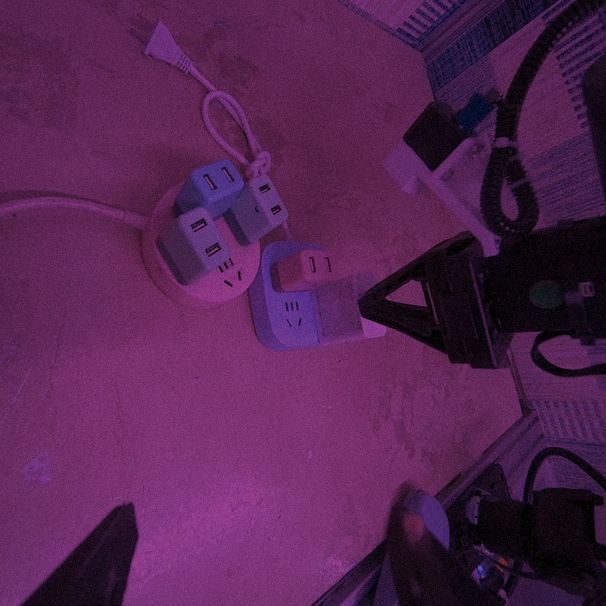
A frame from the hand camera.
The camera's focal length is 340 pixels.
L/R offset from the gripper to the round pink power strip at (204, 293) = 44 mm left
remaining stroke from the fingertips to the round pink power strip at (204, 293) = 183 mm
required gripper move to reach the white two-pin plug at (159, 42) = 93 mm left / 143 mm up / 329 mm forward
